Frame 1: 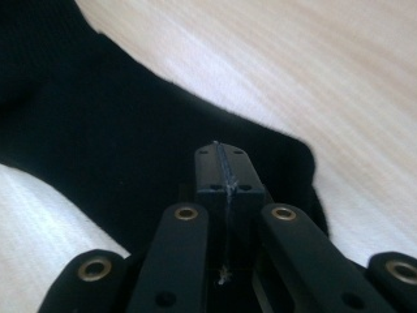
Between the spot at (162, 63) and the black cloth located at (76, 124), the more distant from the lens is the spot at (162, 63).
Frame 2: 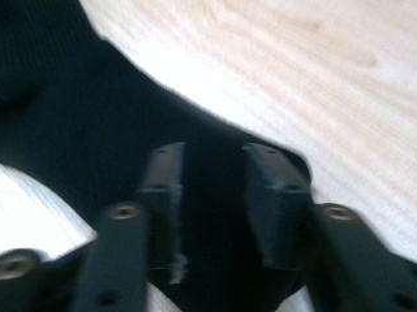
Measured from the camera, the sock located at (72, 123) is 0.140 m away.
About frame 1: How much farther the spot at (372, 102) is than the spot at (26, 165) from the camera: 0.034 m.
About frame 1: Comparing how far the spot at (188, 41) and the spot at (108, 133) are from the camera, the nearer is the spot at (108, 133).
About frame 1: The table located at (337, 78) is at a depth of 0.169 m.
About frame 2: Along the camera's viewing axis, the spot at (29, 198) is 0.134 m out.
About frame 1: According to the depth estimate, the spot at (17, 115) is 0.144 m from the camera.
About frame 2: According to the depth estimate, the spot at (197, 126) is 0.147 m from the camera.
